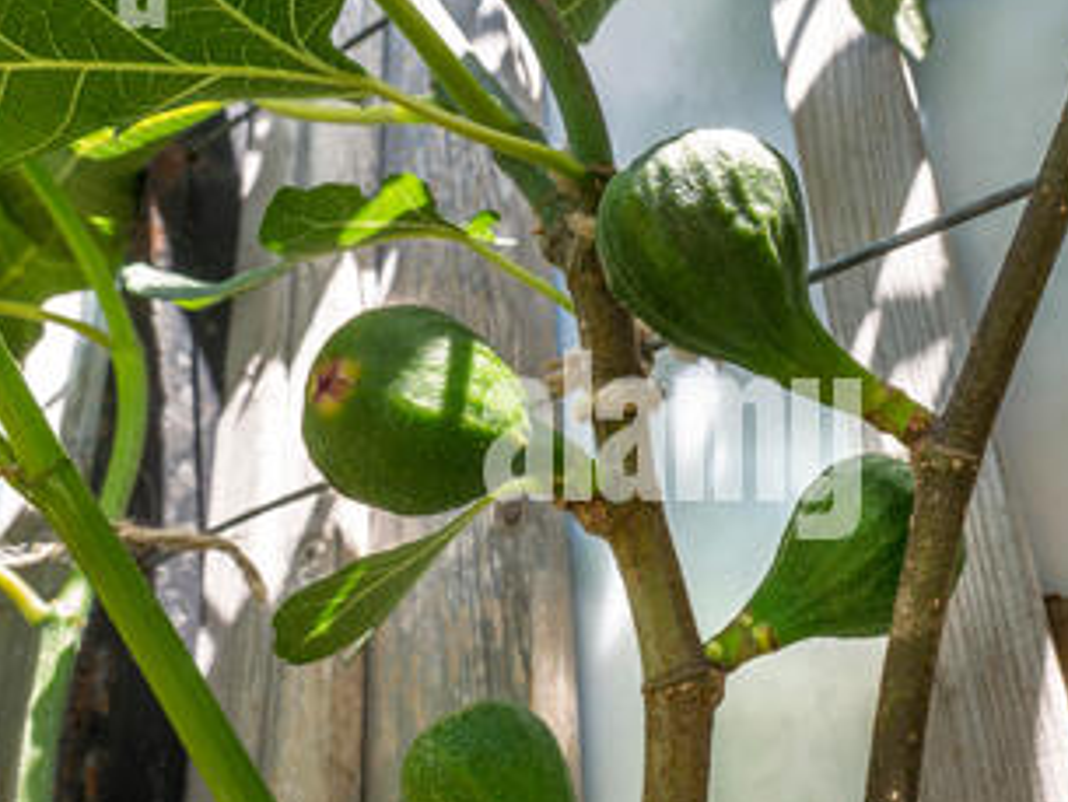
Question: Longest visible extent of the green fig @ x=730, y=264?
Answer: ~2.4 inches.

